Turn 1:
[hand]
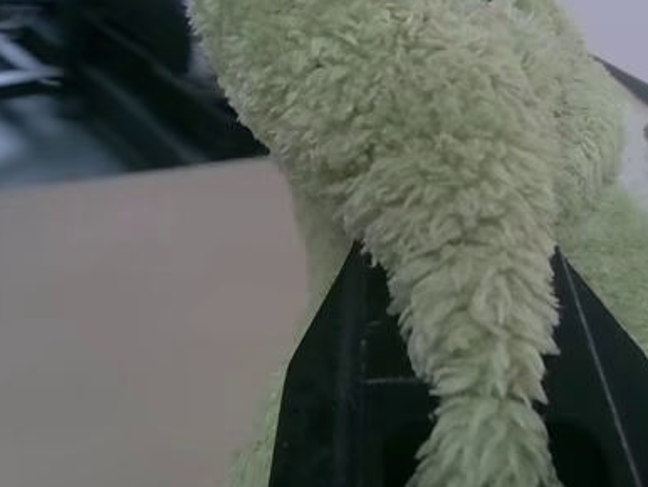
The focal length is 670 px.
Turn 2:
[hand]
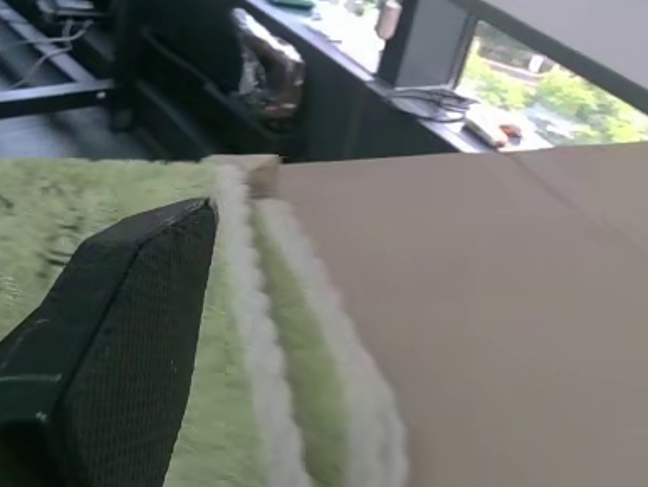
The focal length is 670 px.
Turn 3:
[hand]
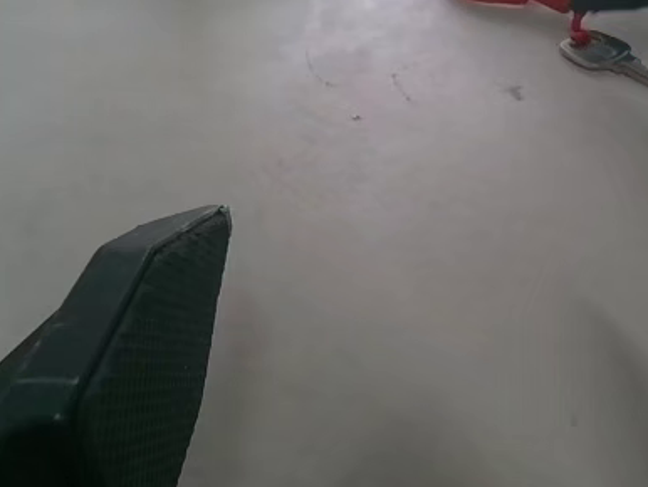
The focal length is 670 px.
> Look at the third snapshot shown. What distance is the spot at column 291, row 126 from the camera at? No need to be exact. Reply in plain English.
Roughly 18 centimeters from the viewpoint.
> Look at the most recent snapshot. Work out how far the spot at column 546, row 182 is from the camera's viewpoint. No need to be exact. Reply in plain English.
The spot at column 546, row 182 sits about 17 centimeters away.
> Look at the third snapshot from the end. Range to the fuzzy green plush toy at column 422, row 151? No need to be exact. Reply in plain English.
About 7 centimeters.
